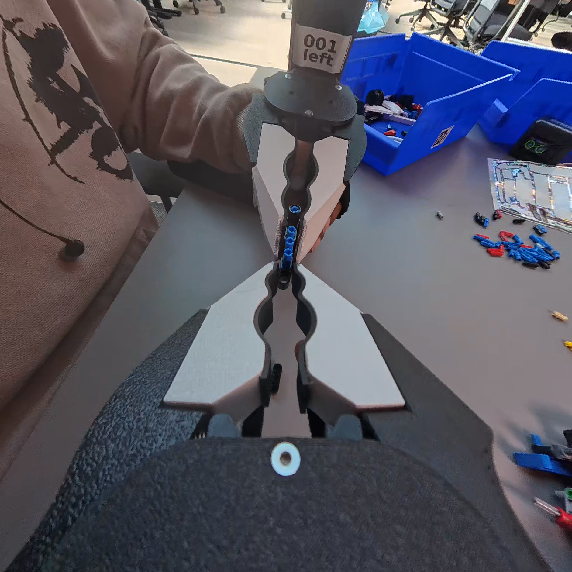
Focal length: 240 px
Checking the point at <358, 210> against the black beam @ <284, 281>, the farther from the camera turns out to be the point at <358, 210>.
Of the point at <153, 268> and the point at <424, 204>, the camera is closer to the point at <153, 268>.
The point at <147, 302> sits 0.23 metres from the camera.
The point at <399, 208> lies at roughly 0.34 metres from the camera.
